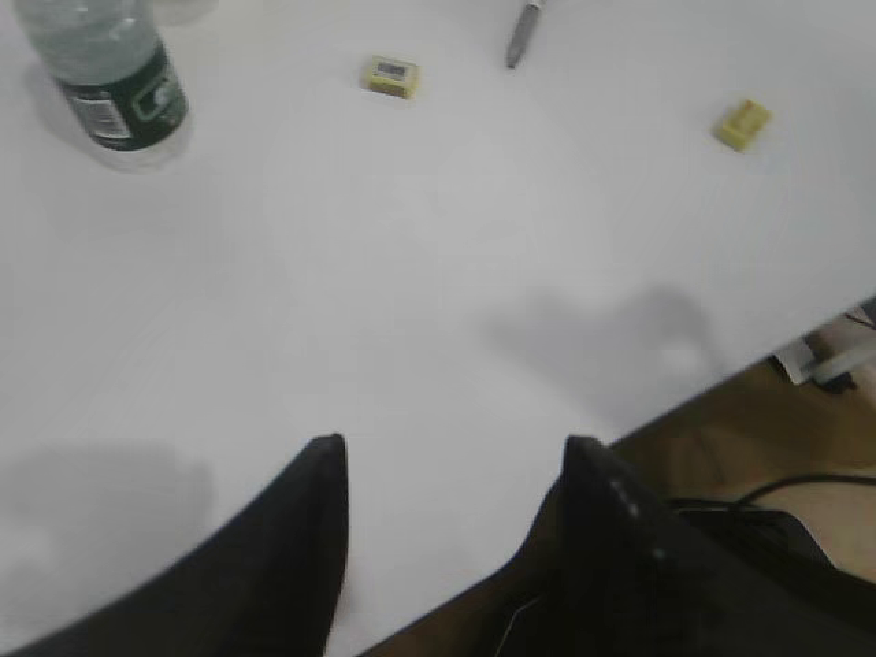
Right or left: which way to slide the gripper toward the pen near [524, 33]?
Right
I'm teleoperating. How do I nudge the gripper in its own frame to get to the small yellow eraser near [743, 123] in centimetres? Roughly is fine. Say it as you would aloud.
Nineteen centimetres to the right / three centimetres up / thirty-five centimetres forward
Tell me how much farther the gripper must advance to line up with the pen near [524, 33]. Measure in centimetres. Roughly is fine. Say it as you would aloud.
Forty centimetres
